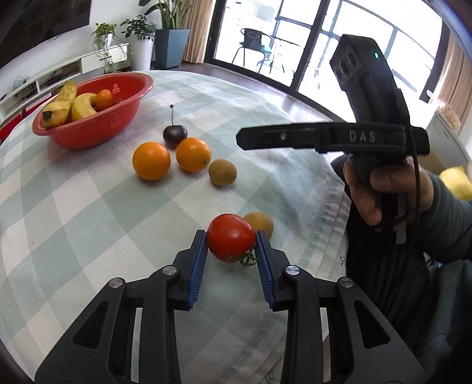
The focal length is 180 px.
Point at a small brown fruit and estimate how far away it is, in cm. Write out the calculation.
Location: (260, 223)
Opposite edges: (244, 215), (273, 228)
Size in pixels = sqrt((273 - 244)^2 + (228 - 215)^2) = 32 px
Real size: about 2.7 cm
Depth = focal length * real size / size in pixels = 180 * 2.7 / 32 = 15.2 cm
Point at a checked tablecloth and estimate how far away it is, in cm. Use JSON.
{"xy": [74, 207], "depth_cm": 13.5}
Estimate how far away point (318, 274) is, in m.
0.139
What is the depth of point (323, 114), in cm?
185.2
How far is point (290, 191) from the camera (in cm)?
20.3
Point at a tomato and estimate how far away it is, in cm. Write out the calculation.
Location: (230, 237)
Opposite edges: (210, 251), (247, 222)
Size in pixels = sqrt((247 - 210)^2 + (251 - 222)^2) = 47 px
Real size: about 3.0 cm
Depth = focal length * real size / size in pixels = 180 * 3.0 / 47 = 11.5 cm
